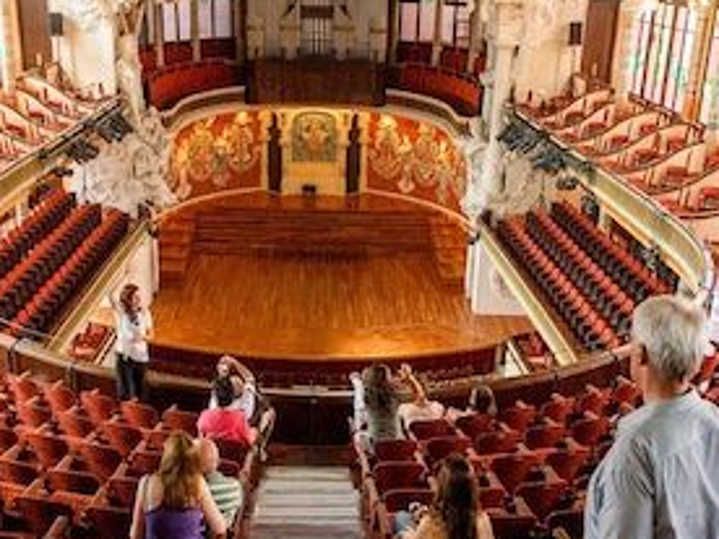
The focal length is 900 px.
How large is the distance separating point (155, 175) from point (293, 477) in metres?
13.5

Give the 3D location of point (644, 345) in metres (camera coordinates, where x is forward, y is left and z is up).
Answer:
(2.33, -0.72, -0.19)

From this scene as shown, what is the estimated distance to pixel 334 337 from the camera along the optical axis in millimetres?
17691

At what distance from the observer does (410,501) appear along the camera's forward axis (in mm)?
5031

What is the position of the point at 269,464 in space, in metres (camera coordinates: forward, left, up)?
(7.90, 0.81, -1.74)

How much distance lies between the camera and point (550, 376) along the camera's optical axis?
29.8 ft

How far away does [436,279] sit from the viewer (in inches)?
850

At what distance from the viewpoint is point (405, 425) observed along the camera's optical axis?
6786 mm

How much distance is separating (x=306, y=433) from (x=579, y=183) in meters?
10.2

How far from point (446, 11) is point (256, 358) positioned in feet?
40.6

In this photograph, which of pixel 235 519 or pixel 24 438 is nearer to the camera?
pixel 235 519

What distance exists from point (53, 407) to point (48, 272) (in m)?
8.14

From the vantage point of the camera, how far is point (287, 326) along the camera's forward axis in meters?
18.1

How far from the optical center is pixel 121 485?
5.08 m

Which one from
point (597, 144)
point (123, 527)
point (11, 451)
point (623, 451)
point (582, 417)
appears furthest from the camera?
point (597, 144)

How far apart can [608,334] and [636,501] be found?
1103cm

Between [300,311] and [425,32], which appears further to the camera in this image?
[425,32]

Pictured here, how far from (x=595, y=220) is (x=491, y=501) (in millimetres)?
13609

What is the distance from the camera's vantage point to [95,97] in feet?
66.9

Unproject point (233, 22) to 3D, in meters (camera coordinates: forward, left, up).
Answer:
(23.74, 3.38, 6.52)

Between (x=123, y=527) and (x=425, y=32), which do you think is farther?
(x=425, y=32)

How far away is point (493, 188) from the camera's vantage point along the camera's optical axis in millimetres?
19680

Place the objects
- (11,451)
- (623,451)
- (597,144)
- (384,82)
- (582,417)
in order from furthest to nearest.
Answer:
(384,82) > (597,144) > (582,417) > (11,451) > (623,451)
